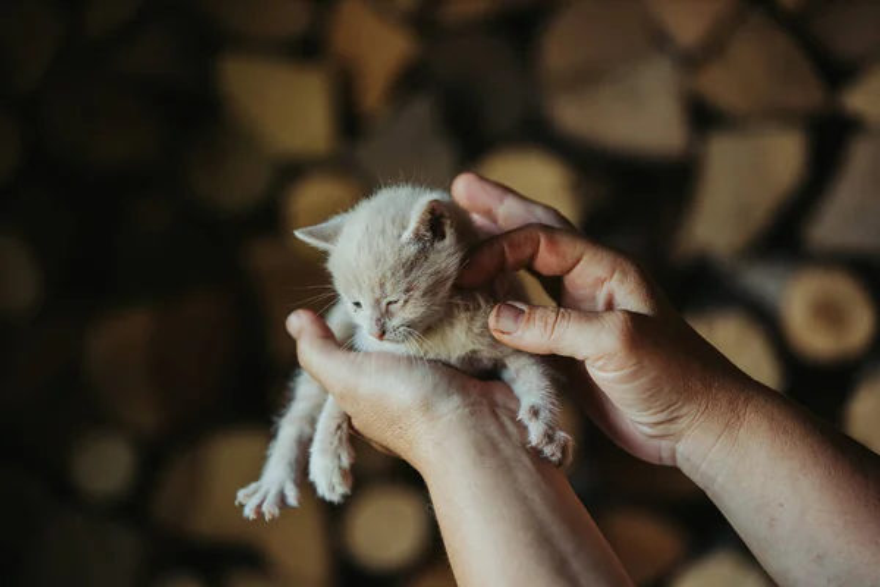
depth reading for the log near (627, 109) (cm) = 110
